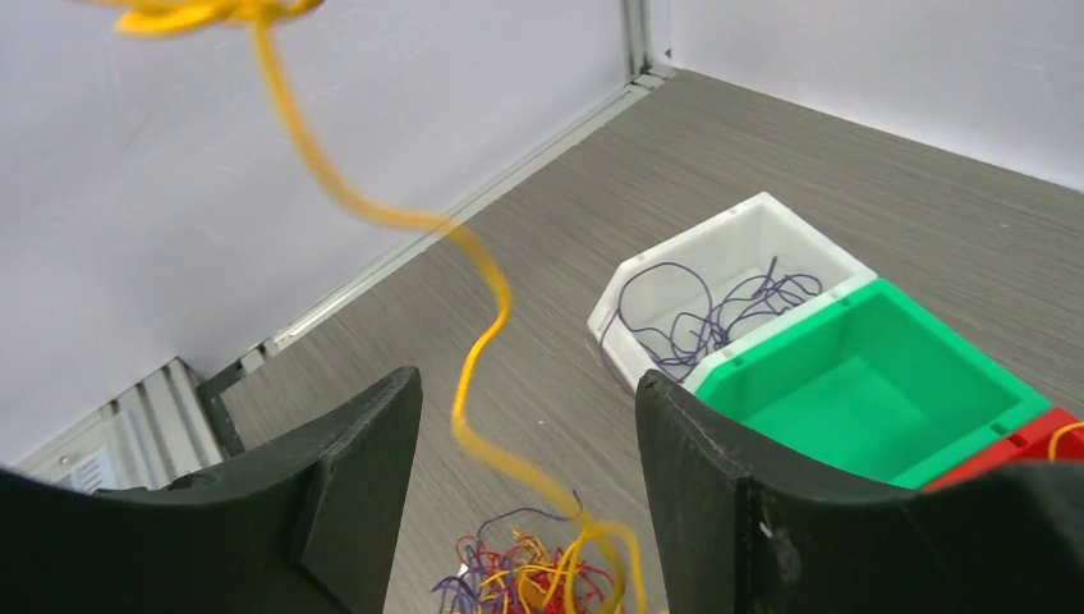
**Check which of the white bin near (754, 236) and the red plastic bin near (1025, 444) is farther from the camera.**
the white bin

**Quick question, how long is the white bin near (754, 236)?**
~18.8 centimeters

